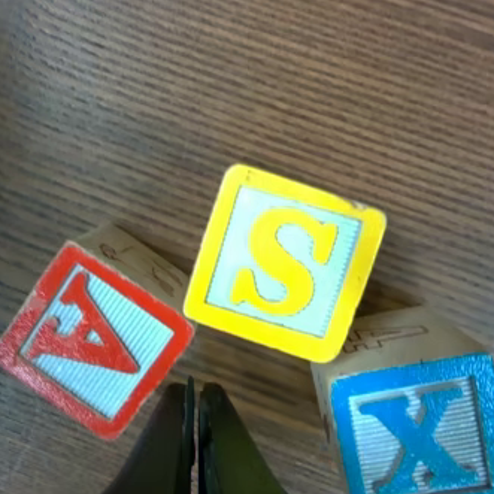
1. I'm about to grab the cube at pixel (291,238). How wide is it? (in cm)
That'd be about 2.9 cm.
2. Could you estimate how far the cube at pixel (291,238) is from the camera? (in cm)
Approximately 8.5 cm.
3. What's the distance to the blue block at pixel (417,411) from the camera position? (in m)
About 0.087 m from the camera.
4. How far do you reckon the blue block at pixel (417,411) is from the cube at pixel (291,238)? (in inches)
Roughly 1.5 in.
